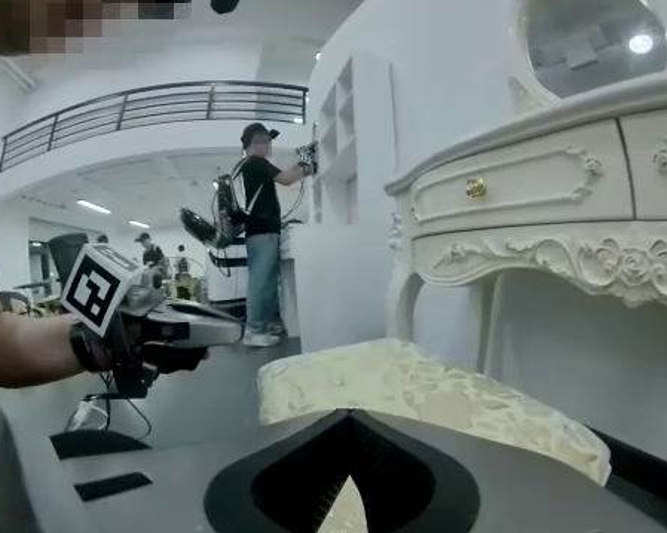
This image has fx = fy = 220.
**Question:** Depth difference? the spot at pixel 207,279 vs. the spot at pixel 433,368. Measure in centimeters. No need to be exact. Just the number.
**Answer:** 193

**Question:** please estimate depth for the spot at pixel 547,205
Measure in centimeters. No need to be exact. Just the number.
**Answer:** 21

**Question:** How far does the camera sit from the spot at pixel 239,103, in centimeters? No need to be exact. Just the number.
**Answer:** 309

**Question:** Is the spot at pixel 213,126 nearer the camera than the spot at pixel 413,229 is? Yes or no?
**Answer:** no

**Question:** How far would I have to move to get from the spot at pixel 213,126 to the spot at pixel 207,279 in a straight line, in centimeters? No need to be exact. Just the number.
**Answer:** 237

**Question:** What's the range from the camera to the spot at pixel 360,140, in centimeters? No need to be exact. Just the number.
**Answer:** 112

